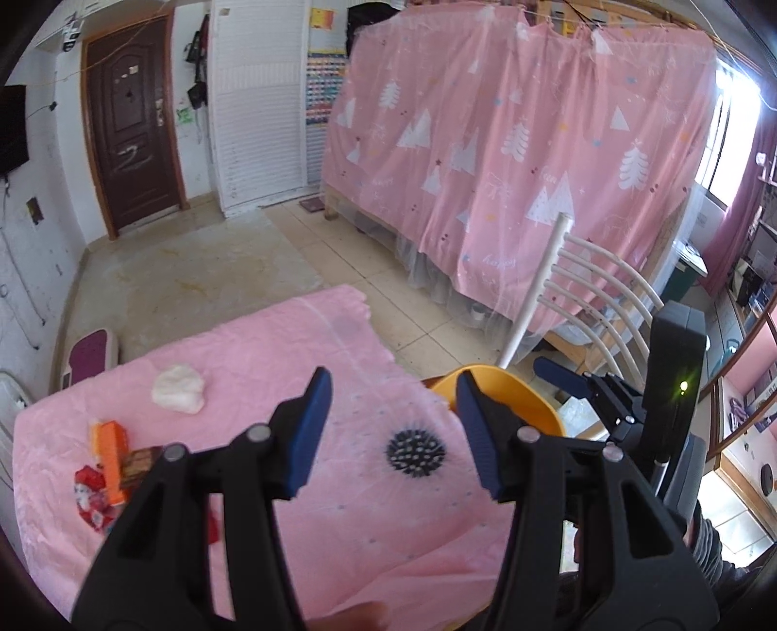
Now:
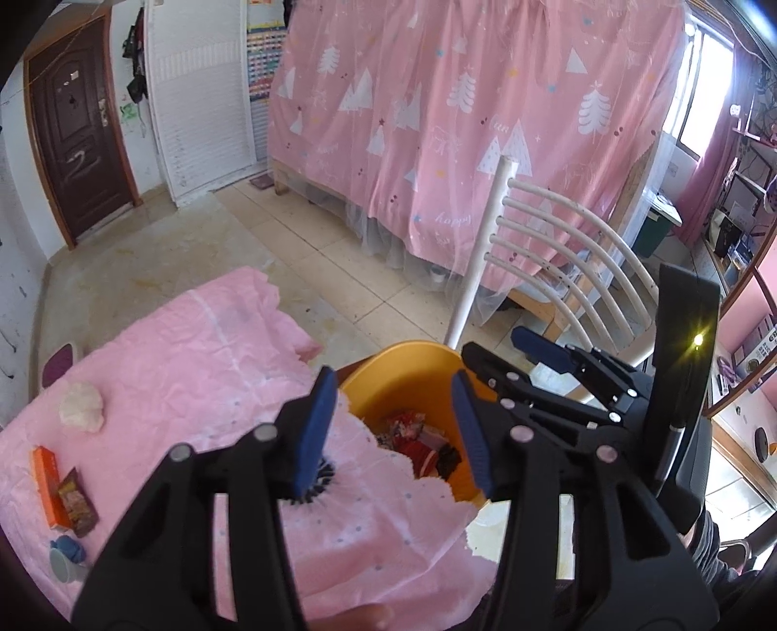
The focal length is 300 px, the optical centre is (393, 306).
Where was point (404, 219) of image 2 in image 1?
[453, 257]
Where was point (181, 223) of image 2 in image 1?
[229, 233]
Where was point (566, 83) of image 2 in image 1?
[610, 139]
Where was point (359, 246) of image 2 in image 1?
[405, 279]
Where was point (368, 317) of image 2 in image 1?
[410, 347]
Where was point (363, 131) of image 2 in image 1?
[419, 169]
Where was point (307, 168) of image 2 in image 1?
[361, 197]
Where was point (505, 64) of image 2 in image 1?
[556, 117]
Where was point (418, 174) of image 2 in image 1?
[470, 216]
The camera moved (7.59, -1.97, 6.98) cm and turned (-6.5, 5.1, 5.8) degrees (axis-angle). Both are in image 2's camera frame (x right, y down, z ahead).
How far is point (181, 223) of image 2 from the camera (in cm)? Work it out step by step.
Match in image 1: (229, 233)
Lens distortion: too large to triangulate
Estimated depth: about 166.7 cm
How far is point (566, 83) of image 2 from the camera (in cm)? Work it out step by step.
Match in image 1: (610, 139)
Lens distortion: too large to triangulate
Estimated depth: about 64.8 cm
